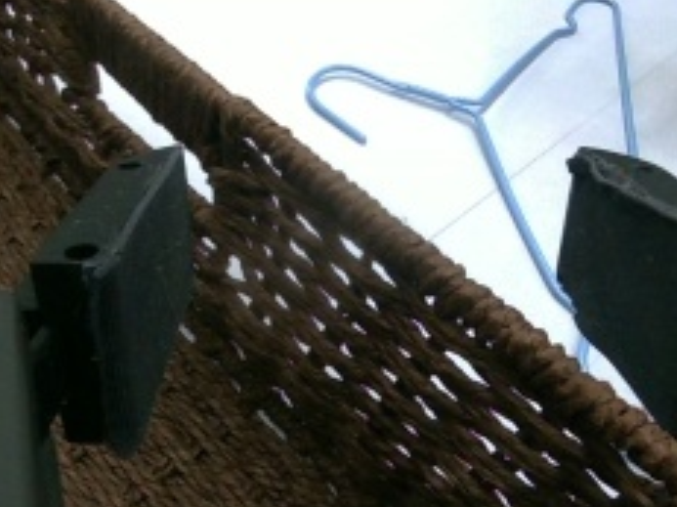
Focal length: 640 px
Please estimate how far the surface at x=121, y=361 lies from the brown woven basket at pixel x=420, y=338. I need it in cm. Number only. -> 8.8
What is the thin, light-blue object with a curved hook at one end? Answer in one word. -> Hanger
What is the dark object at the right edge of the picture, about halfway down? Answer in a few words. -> A black gripper finger
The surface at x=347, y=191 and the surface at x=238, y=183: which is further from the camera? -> surface at x=238, y=183
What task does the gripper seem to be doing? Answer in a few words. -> Handling a woven basket
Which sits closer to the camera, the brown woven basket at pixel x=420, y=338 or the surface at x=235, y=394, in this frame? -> brown woven basket at pixel x=420, y=338
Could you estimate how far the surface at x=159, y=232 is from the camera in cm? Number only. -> 9.5
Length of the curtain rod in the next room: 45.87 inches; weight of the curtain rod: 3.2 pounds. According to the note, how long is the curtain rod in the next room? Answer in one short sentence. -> The curtain rod is 45.87 inches long.
